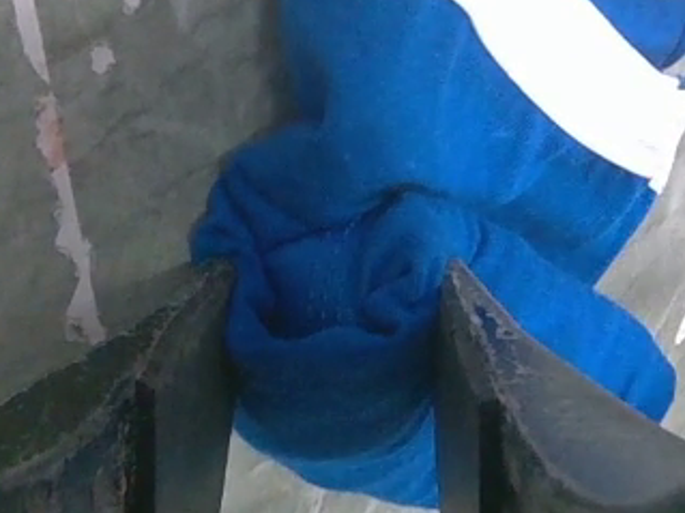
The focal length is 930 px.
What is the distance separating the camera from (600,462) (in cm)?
7.1

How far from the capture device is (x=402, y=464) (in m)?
0.15

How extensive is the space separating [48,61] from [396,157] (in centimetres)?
5.1

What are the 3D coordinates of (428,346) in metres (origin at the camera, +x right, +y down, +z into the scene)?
(0.012, 0.013, 0.135)

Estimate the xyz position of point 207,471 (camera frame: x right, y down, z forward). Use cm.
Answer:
(-1.7, 2.7, 12.2)

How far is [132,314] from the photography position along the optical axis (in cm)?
14.6

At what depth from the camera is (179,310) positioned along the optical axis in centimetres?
11.7

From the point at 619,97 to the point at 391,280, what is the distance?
60mm

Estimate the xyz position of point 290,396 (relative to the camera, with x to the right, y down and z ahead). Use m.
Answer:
(-0.007, 0.020, 0.136)

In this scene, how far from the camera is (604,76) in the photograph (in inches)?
6.40

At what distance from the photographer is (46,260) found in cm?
13.3

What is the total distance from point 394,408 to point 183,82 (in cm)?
5.7

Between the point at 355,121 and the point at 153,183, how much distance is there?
0.03 meters

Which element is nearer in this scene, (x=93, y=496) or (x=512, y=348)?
(x=93, y=496)

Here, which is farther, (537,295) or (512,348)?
(537,295)

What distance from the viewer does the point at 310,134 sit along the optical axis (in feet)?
0.45

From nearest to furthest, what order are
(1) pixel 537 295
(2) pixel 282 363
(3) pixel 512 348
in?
1. (3) pixel 512 348
2. (2) pixel 282 363
3. (1) pixel 537 295

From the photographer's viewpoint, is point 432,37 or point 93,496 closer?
point 93,496

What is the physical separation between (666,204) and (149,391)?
0.18m

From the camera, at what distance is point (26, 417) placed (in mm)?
86

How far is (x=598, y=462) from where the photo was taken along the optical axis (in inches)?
2.81

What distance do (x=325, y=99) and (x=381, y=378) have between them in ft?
0.14

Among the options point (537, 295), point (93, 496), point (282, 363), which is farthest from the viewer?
point (537, 295)
